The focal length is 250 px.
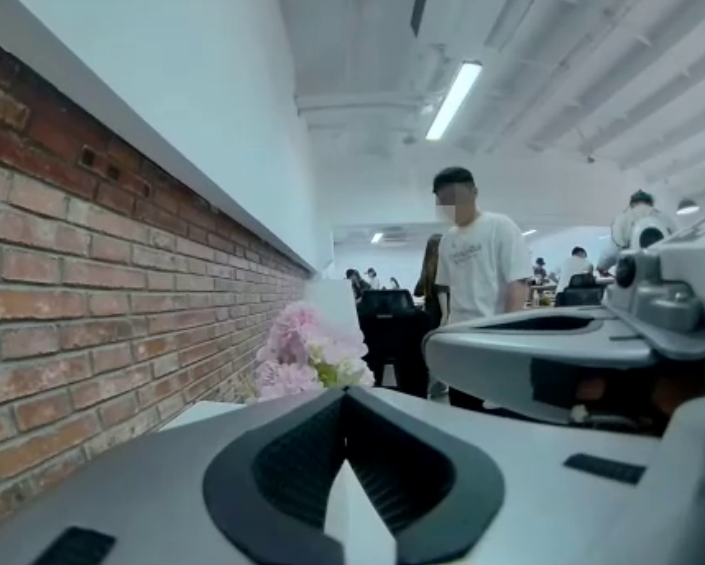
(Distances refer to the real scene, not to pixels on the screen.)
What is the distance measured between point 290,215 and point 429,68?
1975 millimetres

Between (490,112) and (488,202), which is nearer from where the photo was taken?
(490,112)

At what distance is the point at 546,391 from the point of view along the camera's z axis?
0.078m

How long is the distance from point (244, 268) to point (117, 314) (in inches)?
30.35

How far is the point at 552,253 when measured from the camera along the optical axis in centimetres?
378.1

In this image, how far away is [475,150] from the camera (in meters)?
3.568

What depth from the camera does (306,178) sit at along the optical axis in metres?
2.447

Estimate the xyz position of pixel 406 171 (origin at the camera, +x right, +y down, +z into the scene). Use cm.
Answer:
(83.1, -167.6, 350.7)

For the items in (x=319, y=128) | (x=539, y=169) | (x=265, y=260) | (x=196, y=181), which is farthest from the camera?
(x=539, y=169)

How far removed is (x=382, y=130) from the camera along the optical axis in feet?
9.133

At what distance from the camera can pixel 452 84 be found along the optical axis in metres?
1.751

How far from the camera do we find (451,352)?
0.114 metres

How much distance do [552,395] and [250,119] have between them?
3.871ft

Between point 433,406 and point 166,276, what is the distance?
745mm

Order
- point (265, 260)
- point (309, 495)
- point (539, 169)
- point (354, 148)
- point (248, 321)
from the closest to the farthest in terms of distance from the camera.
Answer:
point (309, 495), point (248, 321), point (265, 260), point (354, 148), point (539, 169)

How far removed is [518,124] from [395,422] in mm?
4327

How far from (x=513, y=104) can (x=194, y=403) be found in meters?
4.159

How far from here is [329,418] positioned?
0.310 ft

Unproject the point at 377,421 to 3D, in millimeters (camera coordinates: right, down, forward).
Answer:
(9, 51, 85)

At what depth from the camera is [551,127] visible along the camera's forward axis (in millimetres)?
2754

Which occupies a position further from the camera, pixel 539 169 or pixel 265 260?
pixel 539 169

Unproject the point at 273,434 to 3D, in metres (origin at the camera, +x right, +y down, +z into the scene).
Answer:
(-0.025, 0.049, 0.070)

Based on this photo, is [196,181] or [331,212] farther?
[331,212]
